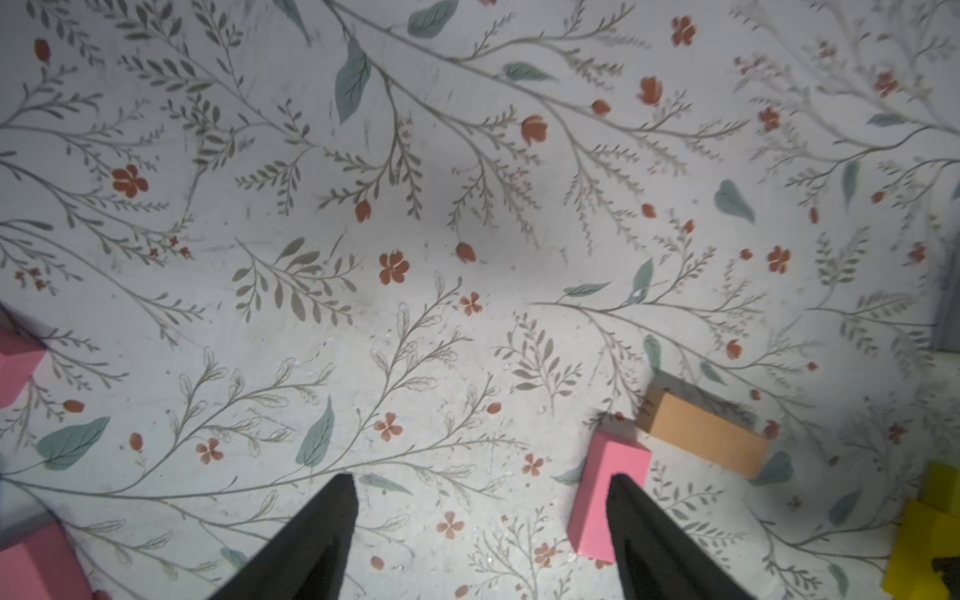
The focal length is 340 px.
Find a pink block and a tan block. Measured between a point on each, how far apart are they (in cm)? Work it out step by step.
Pink block: at (615, 455), depth ≈ 18.1 cm
Tan block: at (671, 419), depth ≈ 18.6 cm
Gap across the image ≈ 3.7 cm
Depth gap = 18.6 - 18.1 = 0.5 cm
Straight-line distance = √(gap across the image² + depth gap²) = √(3.7² + 0.5²) = 3.7 cm
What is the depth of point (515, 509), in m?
0.189
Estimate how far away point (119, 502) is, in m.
0.162
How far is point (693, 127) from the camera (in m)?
0.199
